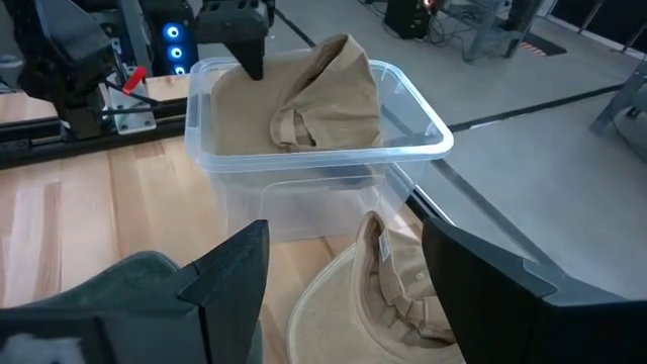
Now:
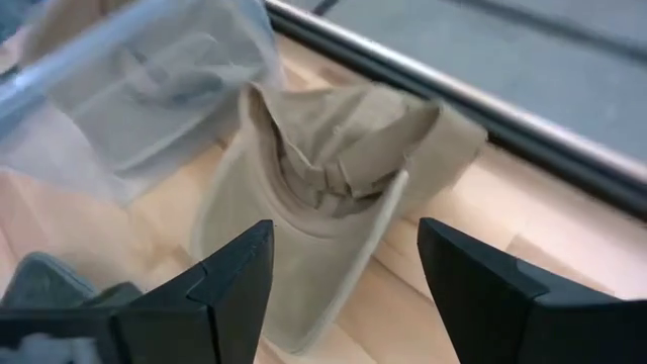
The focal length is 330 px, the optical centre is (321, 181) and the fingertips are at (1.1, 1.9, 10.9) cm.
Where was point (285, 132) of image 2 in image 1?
[392, 261]
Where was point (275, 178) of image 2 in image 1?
[363, 289]
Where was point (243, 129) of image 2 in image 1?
[357, 243]
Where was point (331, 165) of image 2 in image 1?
[417, 301]
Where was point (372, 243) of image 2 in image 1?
out of view
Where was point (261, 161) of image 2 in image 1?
[360, 272]
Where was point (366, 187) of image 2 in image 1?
[438, 331]
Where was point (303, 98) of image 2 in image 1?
[398, 239]
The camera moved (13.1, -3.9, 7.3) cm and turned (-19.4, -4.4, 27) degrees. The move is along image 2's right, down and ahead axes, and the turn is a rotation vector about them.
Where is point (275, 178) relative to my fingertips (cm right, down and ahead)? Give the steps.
In image 1: (363, 289)
Lens distortion: small
Corrected for the turn = (363, 289) rotated by (19.4, 4.4, -27) degrees = (404, 143)
Parallax in x = 404 - 275 = 129 px
Pixels from centre = 404 - 321 = 83 px
Depth = (focal length * move right - pixels from centre * move ahead) / parallax = (330 * 13.1 - 83 * 7.3) / 129 = (4323 - 605.9) / 129 = 3717.1 / 129 = 28.8 cm
Right of the camera = (x - centre x) * depth / focal length = (275 - 321) * 28.8 / 330 = -4.0 cm
Down from the camera = (y - centre y) * depth / focal length = (178 - 181) * 28.8 / 330 = -0.3 cm
From the fingertips = (right, down, depth) - fingertips = (-4.0, -0.3, 28.8) - (1.1, 1.9, 10.9) = (-5.1, -2.2, 17.9) cm
Between the fingers? no
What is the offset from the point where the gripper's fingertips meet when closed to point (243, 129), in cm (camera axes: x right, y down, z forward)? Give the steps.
In image 1: (357, 243)
Lens distortion: small
Corrected for the turn = (357, 243) rotated by (19.4, 4.4, -27) degrees = (381, 105)
Parallax in x = 381 - 243 = 138 px
Pixels from centre = 381 - 321 = 60 px
Depth = (focal length * move right - pixels from centre * move ahead) / parallax = (330 * 13.1 - 60 * 7.3) / 138 = (4323 - 438) / 138 = 3885 / 138 = 28.2 cm
Right of the camera = (x - centre x) * depth / focal length = (243 - 321) * 28.2 / 330 = -6.7 cm
Down from the camera = (y - centre y) * depth / focal length = (129 - 181) * 28.2 / 330 = -4.4 cm
From the fingertips = (right, down, depth) - fingertips = (-6.7, -4.4, 28.2) - (1.1, 1.9, 10.9) = (-7.8, -6.3, 17.3) cm
Between the fingers? no
